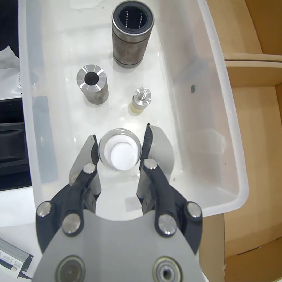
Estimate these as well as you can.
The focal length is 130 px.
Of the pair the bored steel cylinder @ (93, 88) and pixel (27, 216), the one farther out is pixel (27, 216).
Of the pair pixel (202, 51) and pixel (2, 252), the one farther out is pixel (2, 252).
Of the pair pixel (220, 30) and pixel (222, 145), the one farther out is pixel (220, 30).
